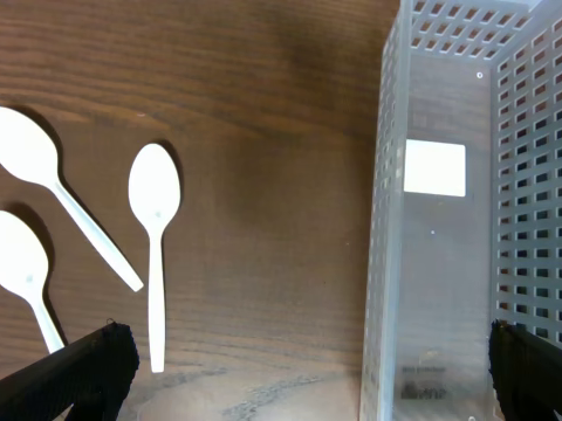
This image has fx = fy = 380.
Sorting the image centre and the white spoon at (15, 256) by x ascending, which comes first, the object or the centre?
Answer: the object
If x were measured rightward from the left edge, which of the white basket at (481, 223) and the image centre would have the higher x, the centre or the object?
Answer: the object
Could the gripper sweep through the whole right half of the photo and hit the white spoon at (15, 256)?
Answer: no
To back away from the white basket at (481, 223), should the gripper move toward the left or right side of the image?
Answer: left
